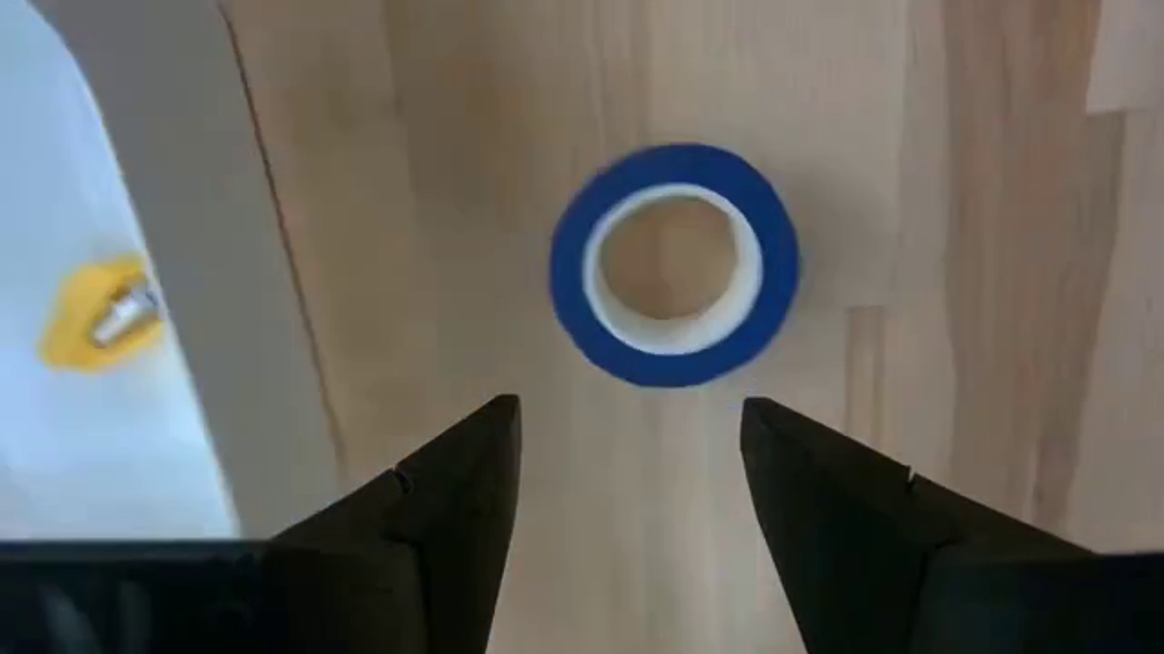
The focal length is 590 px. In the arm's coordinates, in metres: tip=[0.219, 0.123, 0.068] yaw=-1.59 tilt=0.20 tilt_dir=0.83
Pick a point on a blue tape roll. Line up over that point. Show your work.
Blue tape roll: pixel (684, 356)
Spot straight below the gripper: (652, 371)
Offset right in the image ≈ 0.008 m
Offset up in the image ≈ 0.003 m
Image right, in the arm's axes = (cos(yaw), sin(yaw)) = (cos(-1.59), sin(-1.59)) = (-0.019, -1.000)
Image up, in the arm's axes = (-sin(yaw), cos(yaw)) = (1.000, -0.019)
Move = offset right × image right + offset up × image up = 0.008 × (-0.019, -1.000) + 0.003 × (1.000, -0.019) = (0.003, -0.008) m
Target = tip + move = (0.219, 0.123) + (0.003, -0.008) = (0.222, 0.115) m
Length of the move = √(0.003² + (-0.008)²) = 0.009 m
Lined up before the move (within 0.02 m)? 0.009 < 0.02, so yes
